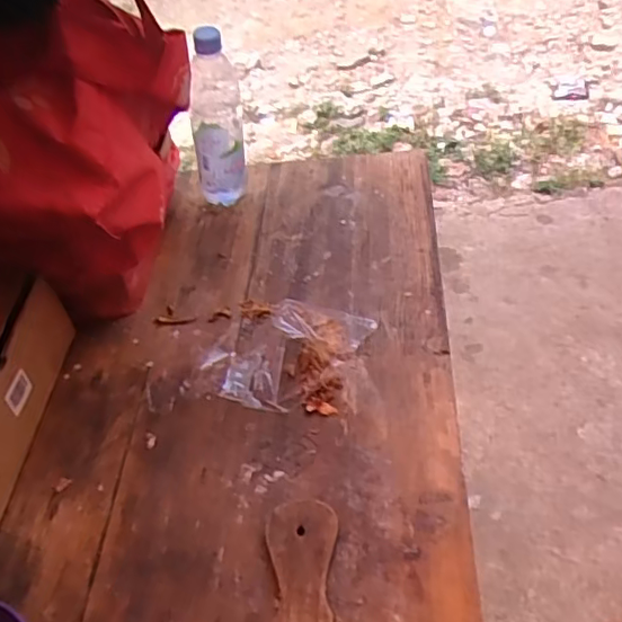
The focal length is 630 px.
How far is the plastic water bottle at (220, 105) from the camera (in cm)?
78.2
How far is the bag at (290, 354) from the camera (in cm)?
65.5
